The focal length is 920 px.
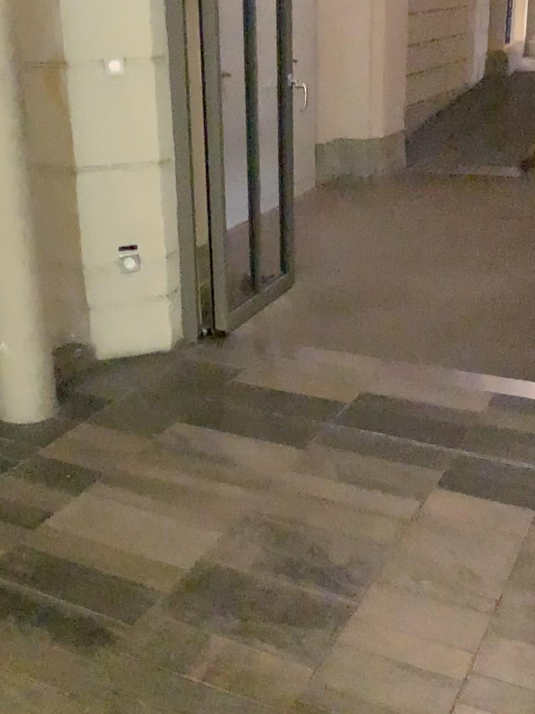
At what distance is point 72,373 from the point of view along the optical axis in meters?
3.77

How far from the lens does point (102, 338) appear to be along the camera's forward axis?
12.6 feet

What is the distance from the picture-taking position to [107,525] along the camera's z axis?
2692mm

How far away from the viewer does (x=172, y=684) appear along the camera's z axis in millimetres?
2080

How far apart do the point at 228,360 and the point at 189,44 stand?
131 cm

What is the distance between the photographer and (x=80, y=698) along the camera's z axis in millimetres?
2046

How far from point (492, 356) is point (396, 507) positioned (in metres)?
1.25

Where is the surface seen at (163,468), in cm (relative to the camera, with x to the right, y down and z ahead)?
(-34, 36, 301)

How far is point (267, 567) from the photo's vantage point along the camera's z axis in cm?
249

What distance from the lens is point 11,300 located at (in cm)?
317

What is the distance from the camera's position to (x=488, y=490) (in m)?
2.84

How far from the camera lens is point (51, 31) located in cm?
342

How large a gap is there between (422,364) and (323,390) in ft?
1.53

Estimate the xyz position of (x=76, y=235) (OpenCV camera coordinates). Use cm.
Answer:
(-77, -50, 370)

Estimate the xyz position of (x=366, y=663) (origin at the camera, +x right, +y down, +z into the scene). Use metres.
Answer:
(0.22, 0.69, 2.14)

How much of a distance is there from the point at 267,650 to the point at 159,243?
2084 millimetres
